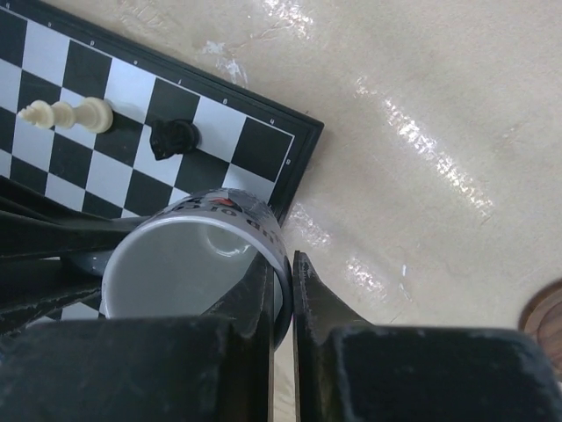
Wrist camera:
**Question:** Less than 5.6 inches from the camera: is that where the surface at x=24, y=221 is? Return JSON.
**Answer:** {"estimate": true}

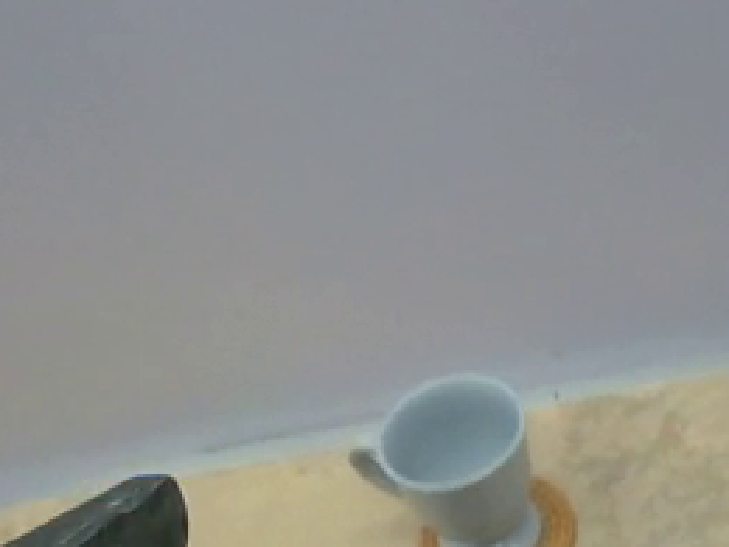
**Question:** Less than 60 inches from the camera: is that where the surface at x=192, y=492 is? Return JSON.
**Answer:** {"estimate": true}

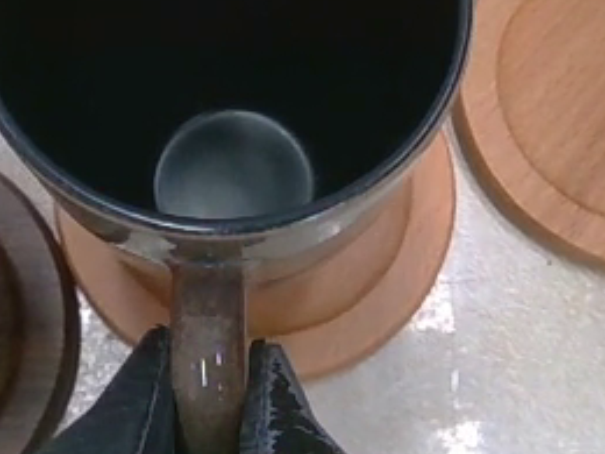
**Question:** Less than 6 inches from the camera: is that where the surface at x=431, y=401 is? Return JSON.
**Answer:** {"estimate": false}

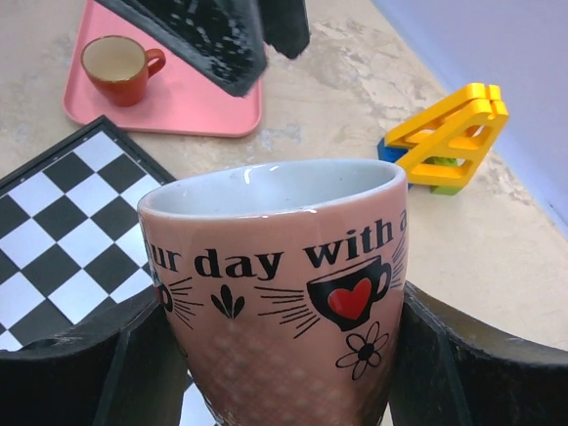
**Question:** Less than 8 inches from the camera: is that where the surface at x=298, y=141 is? Return JSON.
**Answer:** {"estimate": false}

